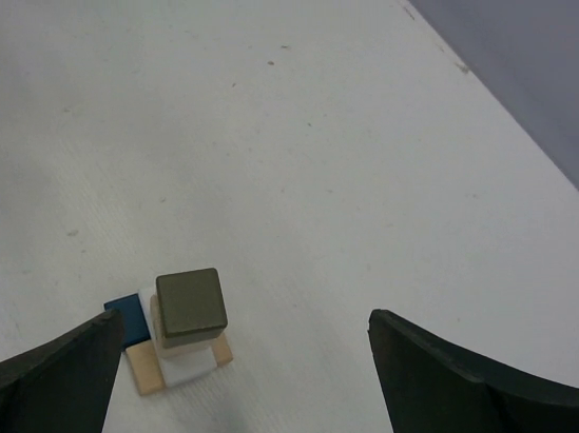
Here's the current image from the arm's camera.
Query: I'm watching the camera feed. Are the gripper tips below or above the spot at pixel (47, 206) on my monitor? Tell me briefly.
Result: The gripper tips appear below the spot at pixel (47, 206) in the picture.
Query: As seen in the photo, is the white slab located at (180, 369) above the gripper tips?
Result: No.
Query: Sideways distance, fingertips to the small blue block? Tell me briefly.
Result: I'd say 6.9 cm to the left.
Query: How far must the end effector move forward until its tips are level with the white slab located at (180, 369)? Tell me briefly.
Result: About 1.9 cm, forward only.
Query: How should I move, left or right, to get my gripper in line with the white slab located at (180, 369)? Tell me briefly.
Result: Going by the photo, left.
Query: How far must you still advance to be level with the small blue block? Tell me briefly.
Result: 4.2 cm more.
